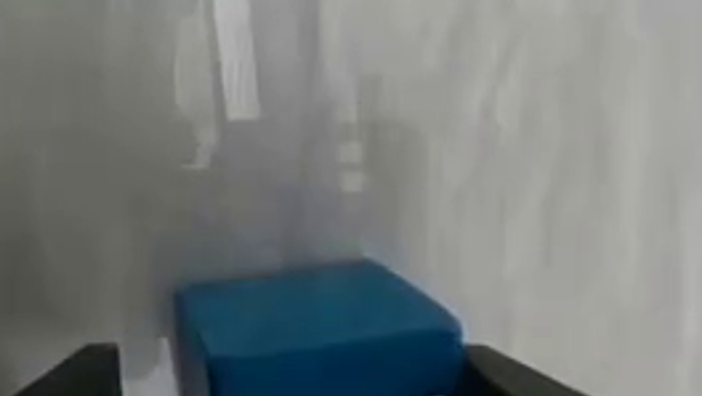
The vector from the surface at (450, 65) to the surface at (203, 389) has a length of 6cm.
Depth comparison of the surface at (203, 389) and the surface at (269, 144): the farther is the surface at (269, 144).
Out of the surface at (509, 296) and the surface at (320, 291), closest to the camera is the surface at (320, 291).
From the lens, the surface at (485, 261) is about 14cm away.
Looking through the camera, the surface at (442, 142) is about 13cm away.
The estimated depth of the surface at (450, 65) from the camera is 13cm.
